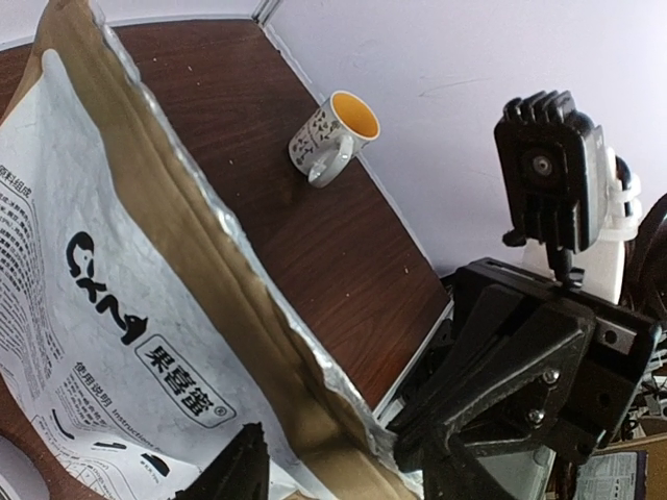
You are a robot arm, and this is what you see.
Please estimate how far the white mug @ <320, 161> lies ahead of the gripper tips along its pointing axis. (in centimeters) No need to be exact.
43
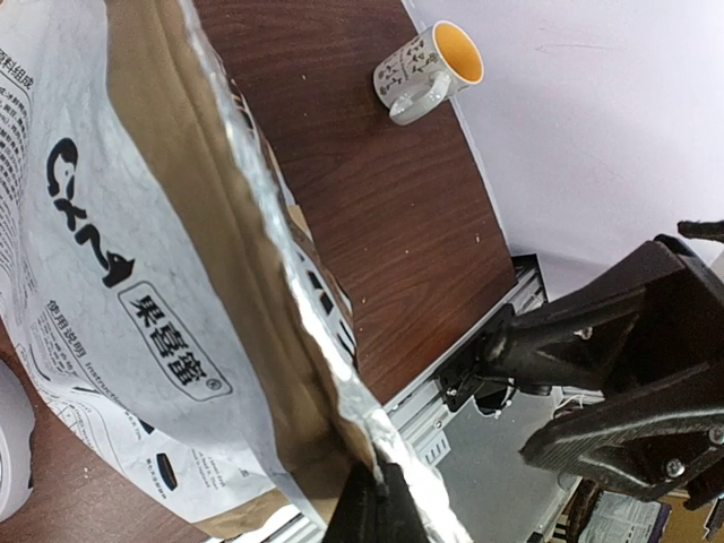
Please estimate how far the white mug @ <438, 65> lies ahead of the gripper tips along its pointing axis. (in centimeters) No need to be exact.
37
